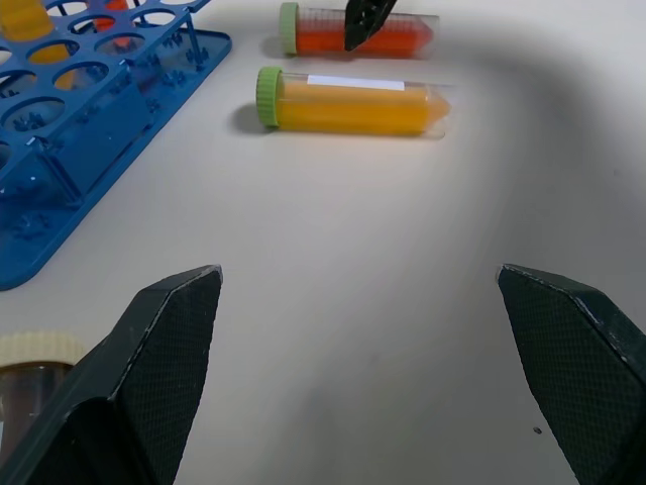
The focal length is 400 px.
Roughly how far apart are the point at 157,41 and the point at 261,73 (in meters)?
0.066

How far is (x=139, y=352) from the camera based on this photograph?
6.2 cm

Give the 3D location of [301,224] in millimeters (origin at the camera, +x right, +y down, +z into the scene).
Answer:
(-11, -9, 200)

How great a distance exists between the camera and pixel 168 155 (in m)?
0.241

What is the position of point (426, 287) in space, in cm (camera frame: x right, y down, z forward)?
(4.5, 2.0, 17.4)

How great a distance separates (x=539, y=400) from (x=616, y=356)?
27 millimetres

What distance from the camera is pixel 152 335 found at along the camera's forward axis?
6.5 cm

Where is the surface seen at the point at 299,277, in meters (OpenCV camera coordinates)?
(-0.011, 0.016, 0.179)

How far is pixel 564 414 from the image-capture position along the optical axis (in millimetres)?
75

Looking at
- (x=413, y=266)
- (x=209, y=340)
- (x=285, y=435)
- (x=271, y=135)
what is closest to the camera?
(x=209, y=340)

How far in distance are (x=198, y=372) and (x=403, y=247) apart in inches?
4.99

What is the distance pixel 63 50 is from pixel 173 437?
264mm

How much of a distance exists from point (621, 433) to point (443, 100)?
21.3 centimetres

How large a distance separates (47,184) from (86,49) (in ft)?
0.294

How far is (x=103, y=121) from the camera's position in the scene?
21.0 cm

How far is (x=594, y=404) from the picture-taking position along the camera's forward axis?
0.218 ft

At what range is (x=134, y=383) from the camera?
2.34 inches

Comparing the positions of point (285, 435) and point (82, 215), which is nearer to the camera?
point (285, 435)

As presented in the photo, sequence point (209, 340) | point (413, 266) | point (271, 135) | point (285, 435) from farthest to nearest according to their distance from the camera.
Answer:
point (271, 135)
point (413, 266)
point (285, 435)
point (209, 340)

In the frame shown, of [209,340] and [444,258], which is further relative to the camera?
[444,258]

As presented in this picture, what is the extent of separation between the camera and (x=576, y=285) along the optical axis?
78mm

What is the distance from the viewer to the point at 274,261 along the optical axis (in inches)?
7.31
